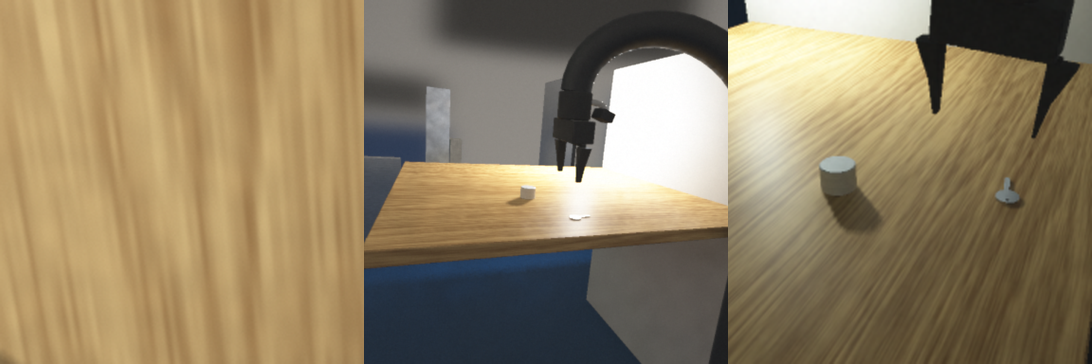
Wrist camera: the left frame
> Need depth of pixel [181, 67] from the camera. In mm, please.
235 millimeters
> What's the distance to pixel [215, 196] from the camera position? In mm, please.
244 millimeters
> What distance is pixel [217, 122] from the camera at? In mm, please.
237 millimeters
> Is pixel [176, 27] at less than 100 millimeters from the camera? Answer yes or no.
no
> please estimate depth for pixel [238, 64]
In mm, please.
231 millimeters
> Compute the norm of the vector from pixel [176, 27] to pixel [238, 64]. In mm, please.
18 millimeters
> What's the camera depth reading for pixel [150, 98]? In mm, please.
240 millimeters
> Looking at this photo, what's the depth of pixel [220, 27]? In mm, please.
229 millimeters
